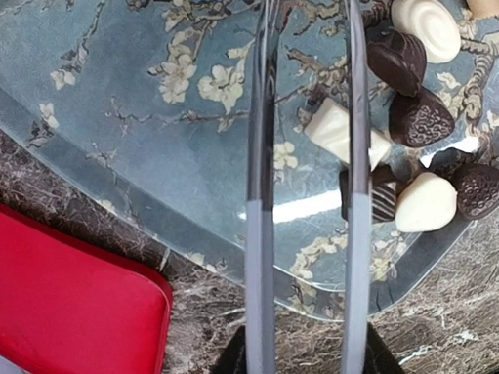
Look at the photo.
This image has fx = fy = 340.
**In normalised coordinates running from -1 at the left edge to +1 at the right edge, is the tray near (122, 47)'s horizontal coordinate positive or negative?**
negative

**Using clock directions with 12 straight ahead, is the tray near (122, 47) nearer 9 o'clock or 3 o'clock for someone in front of the camera facing it?**
3 o'clock

